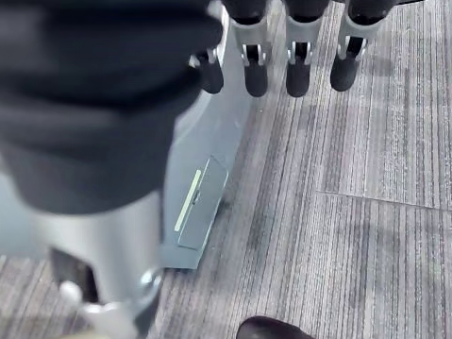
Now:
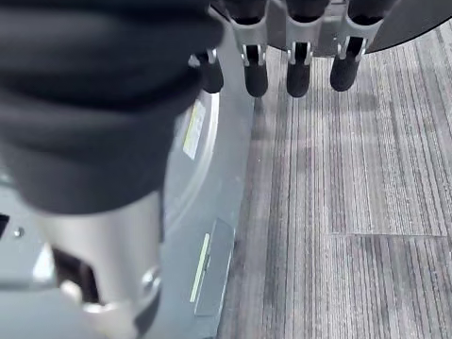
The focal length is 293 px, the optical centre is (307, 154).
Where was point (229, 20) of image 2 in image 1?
on the gripper
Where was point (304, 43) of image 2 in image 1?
on the gripper
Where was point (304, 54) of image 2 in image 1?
on the gripper
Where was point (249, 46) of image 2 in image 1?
on the gripper
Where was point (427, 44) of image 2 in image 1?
on the gripper
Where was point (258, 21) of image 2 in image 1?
on the gripper
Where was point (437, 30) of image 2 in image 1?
on the gripper
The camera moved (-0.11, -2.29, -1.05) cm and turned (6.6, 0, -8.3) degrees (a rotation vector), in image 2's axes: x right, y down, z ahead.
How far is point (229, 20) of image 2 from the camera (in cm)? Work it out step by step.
Match in image 1: it moves with the camera, so can't triangulate
Depth by eye ~ 11.5 cm
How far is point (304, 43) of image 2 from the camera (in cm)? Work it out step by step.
Match in image 1: it moves with the camera, so can't triangulate
Depth by eye ~ 14.7 cm
